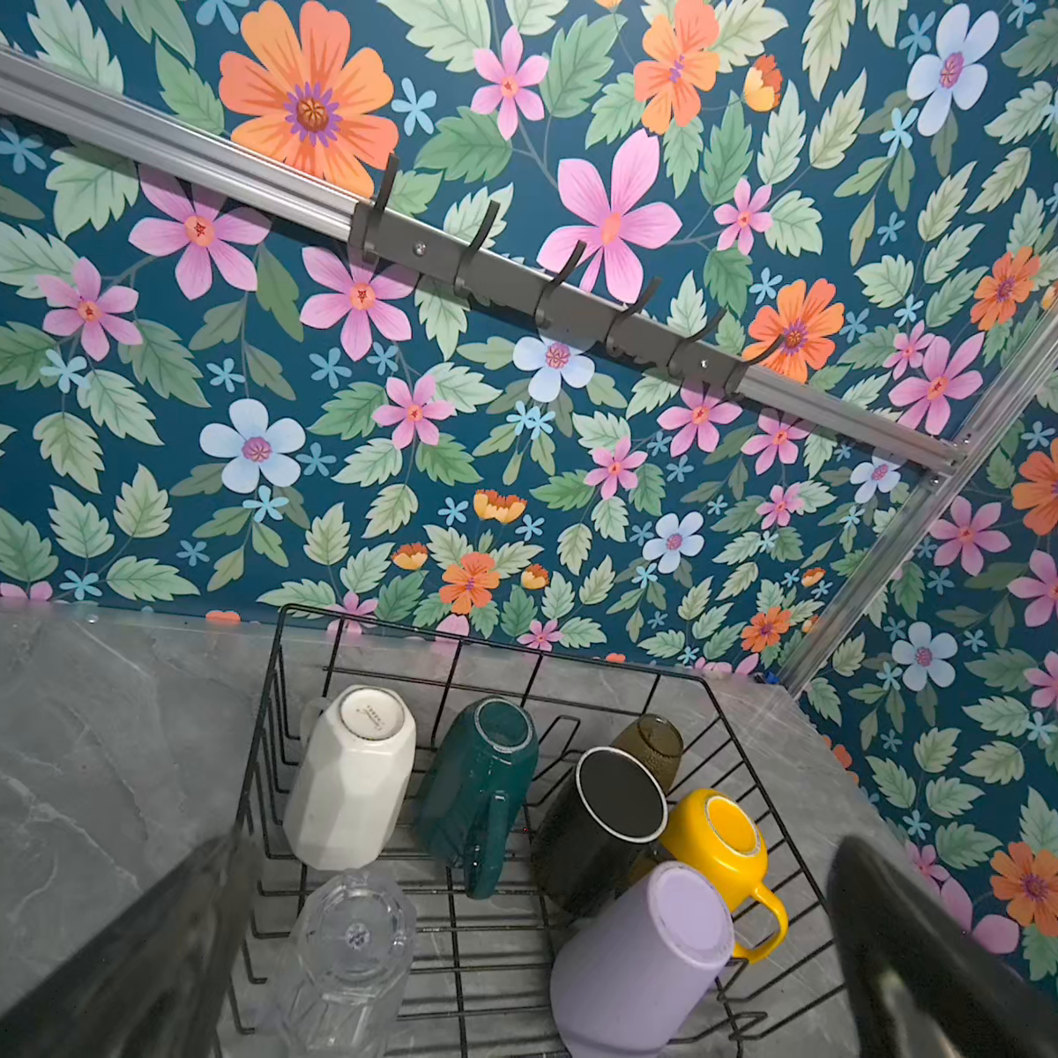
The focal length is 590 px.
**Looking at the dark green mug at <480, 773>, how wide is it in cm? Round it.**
8 cm

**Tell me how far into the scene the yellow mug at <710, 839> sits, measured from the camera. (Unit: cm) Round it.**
47 cm

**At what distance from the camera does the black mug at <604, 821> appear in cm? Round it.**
44 cm

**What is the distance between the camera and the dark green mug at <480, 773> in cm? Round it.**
44 cm

